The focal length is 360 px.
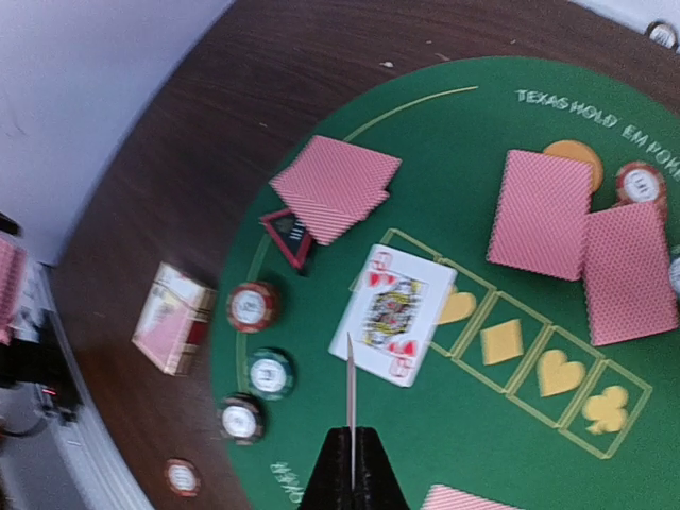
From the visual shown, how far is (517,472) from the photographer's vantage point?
18.8cm

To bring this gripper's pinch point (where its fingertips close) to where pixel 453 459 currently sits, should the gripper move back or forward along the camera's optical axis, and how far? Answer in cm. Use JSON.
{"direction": "forward", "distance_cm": 11.5}

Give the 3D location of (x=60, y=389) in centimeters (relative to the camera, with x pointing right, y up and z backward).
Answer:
(-40.1, -19.3, -37.1)

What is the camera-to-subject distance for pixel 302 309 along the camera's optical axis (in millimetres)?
279

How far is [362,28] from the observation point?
1.135ft

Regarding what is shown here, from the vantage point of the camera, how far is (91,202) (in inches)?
18.49

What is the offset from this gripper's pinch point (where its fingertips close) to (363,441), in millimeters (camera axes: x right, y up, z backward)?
(3, 7, 10)

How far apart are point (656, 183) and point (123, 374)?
53.5cm

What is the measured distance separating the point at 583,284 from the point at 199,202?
36.0cm

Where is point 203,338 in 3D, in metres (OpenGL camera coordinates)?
(-0.132, -0.080, -0.312)

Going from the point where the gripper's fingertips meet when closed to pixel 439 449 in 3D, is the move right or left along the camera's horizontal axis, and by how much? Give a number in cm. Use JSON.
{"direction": "right", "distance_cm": 6.2}

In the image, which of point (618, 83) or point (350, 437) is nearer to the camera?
point (350, 437)

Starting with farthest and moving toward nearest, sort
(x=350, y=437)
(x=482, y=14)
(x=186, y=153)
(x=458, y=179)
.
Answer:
(x=186, y=153) > (x=482, y=14) > (x=458, y=179) > (x=350, y=437)

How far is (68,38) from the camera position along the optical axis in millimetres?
360

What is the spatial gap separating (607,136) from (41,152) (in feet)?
2.395

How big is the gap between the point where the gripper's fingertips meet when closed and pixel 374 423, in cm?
15.8

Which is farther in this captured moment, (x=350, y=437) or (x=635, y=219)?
(x=635, y=219)

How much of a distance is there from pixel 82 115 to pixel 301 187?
1.467 feet

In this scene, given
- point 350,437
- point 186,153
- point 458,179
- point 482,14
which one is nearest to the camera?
point 350,437

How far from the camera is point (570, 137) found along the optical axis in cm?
23.2

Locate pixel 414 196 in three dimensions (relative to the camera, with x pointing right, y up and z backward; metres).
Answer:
(0.053, 0.043, -0.269)

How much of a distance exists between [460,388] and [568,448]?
8.9 centimetres

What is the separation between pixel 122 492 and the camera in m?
0.303

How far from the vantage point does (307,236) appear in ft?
0.926

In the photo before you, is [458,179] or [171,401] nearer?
[458,179]

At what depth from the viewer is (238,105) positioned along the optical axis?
382 mm

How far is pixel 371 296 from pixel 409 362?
5.5 cm
